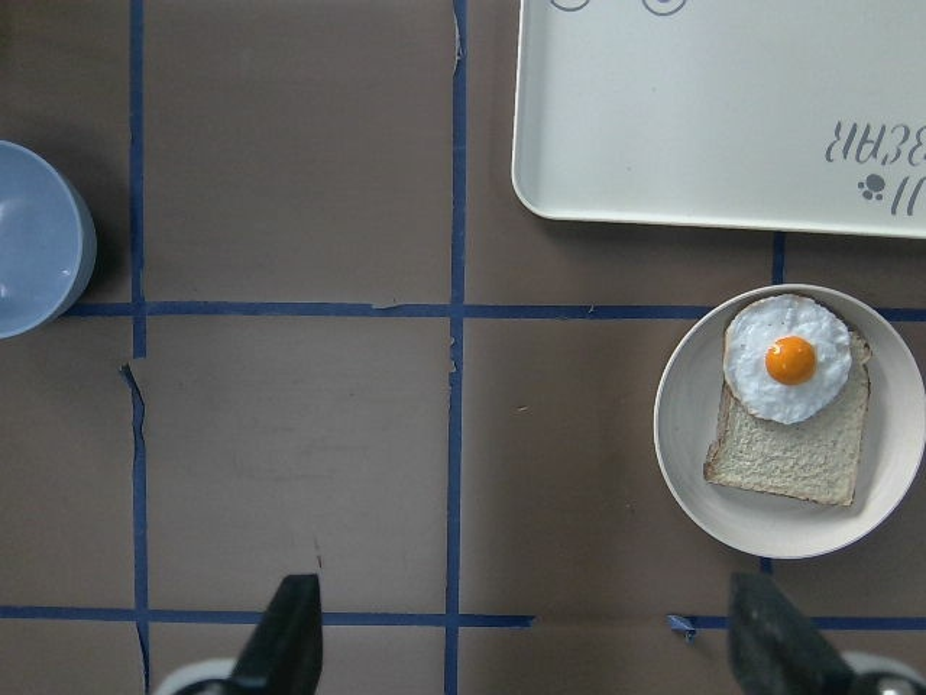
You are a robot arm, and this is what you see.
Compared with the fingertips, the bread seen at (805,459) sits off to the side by 23.7 cm right.
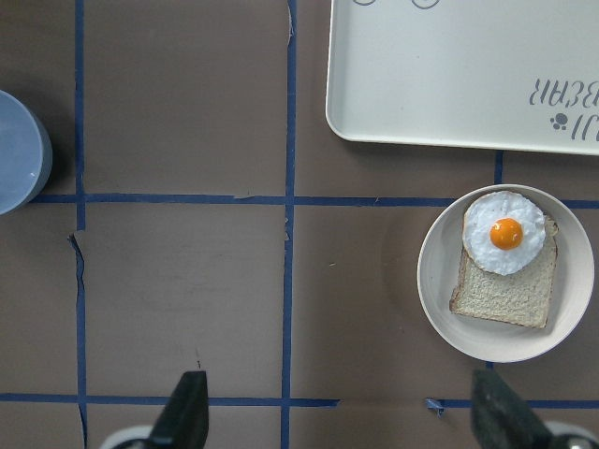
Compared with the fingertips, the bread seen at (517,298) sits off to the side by 23.2 cm right.
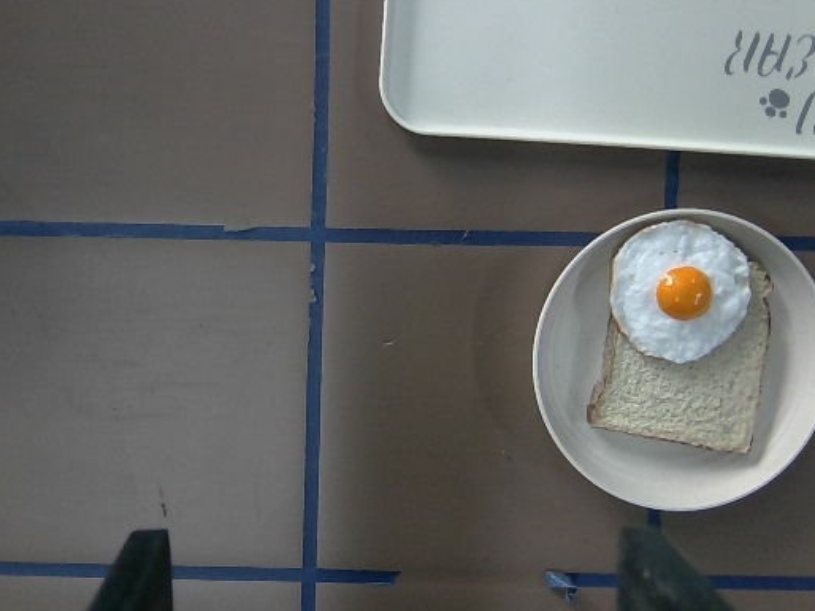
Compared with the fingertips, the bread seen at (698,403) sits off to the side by 23.4 cm right.
